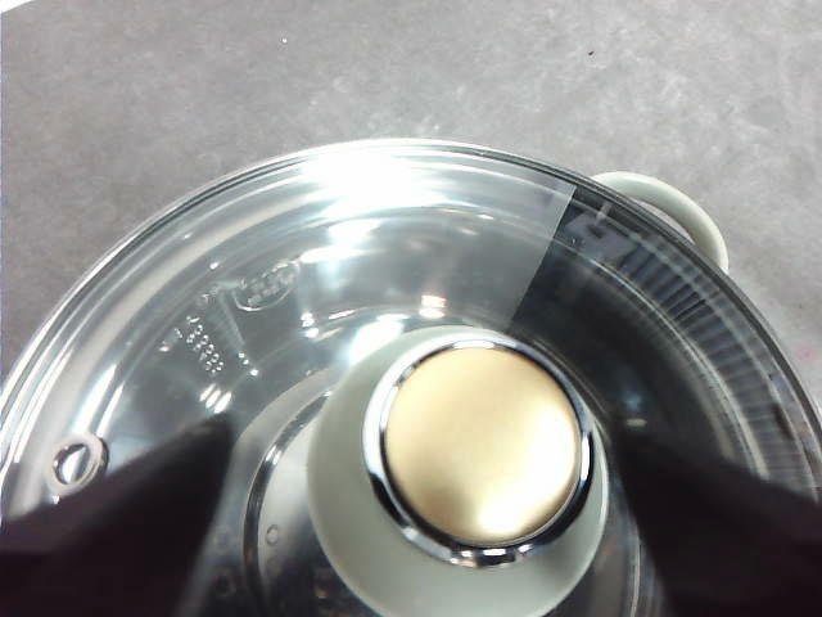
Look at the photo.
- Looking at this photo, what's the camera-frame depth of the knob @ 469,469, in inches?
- 4.5in
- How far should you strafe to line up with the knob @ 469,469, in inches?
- Right 0.4in
